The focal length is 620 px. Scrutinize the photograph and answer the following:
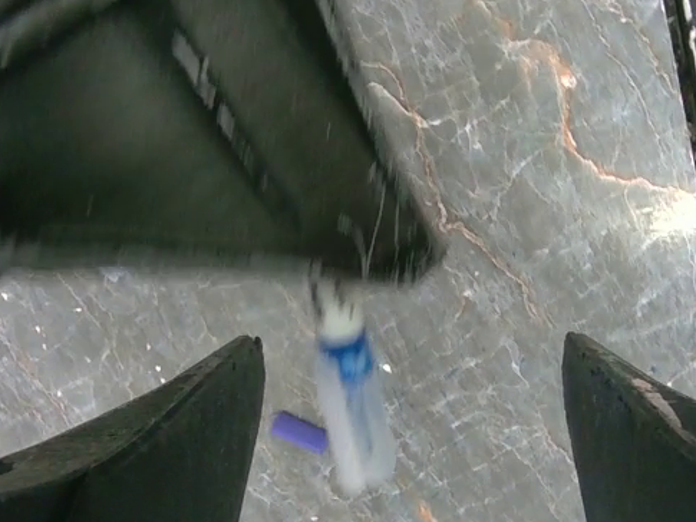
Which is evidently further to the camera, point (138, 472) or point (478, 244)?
point (478, 244)

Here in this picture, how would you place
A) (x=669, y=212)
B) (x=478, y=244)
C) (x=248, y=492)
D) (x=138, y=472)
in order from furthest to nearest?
(x=248, y=492) > (x=478, y=244) > (x=669, y=212) > (x=138, y=472)

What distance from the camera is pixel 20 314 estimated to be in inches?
14.86

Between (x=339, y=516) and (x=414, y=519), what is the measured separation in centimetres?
4.3

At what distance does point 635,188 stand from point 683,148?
25 millimetres

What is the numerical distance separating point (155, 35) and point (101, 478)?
62mm

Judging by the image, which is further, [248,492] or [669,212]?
[248,492]

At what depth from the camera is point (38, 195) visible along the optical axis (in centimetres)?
9.5

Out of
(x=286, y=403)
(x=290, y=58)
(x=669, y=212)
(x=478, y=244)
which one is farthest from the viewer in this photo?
(x=286, y=403)

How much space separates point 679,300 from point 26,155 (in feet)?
0.85

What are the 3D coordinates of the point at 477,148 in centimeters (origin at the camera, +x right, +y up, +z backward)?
(5.8, 5.0, -27.3)

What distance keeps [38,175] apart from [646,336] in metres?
0.26

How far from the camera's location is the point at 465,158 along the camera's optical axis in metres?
0.28

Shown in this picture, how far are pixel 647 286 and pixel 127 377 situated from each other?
283 mm

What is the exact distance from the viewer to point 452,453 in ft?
1.04

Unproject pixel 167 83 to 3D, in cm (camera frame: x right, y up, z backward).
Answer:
(-2.7, 2.7, -9.8)

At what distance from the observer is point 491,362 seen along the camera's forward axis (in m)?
0.30

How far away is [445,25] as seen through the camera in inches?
10.41

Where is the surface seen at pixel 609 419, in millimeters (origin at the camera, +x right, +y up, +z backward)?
(47, -28, -106)

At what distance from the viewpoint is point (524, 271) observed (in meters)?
0.28

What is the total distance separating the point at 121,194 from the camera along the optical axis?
0.10 meters

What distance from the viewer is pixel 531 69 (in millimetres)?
258

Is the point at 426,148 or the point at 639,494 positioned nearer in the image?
the point at 639,494
